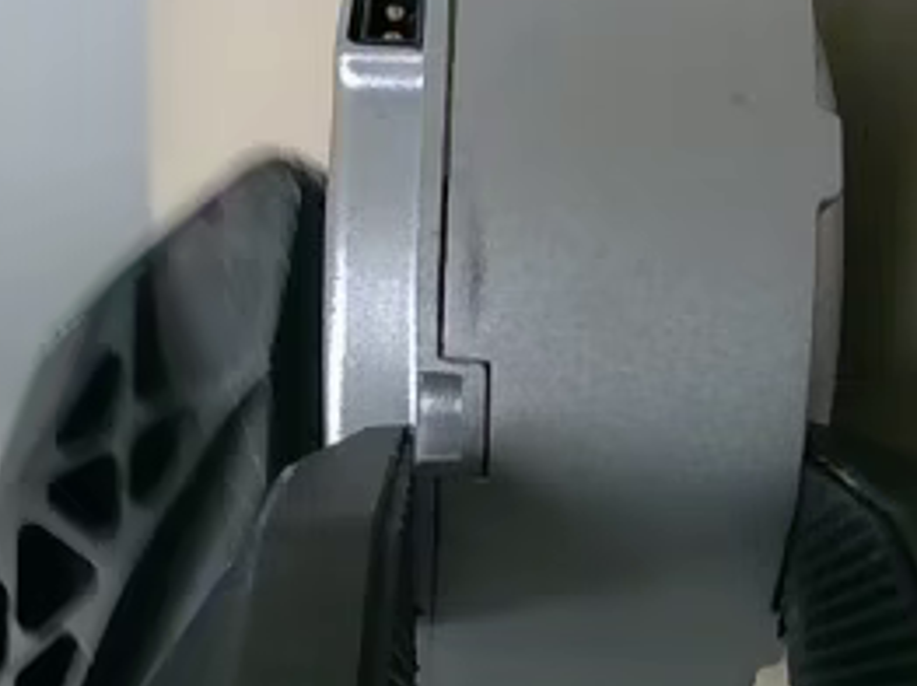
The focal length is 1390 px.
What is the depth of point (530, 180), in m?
0.09
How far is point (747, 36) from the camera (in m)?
0.09
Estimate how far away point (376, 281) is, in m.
0.09
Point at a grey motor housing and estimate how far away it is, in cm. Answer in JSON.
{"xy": [582, 124], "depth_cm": 9.1}
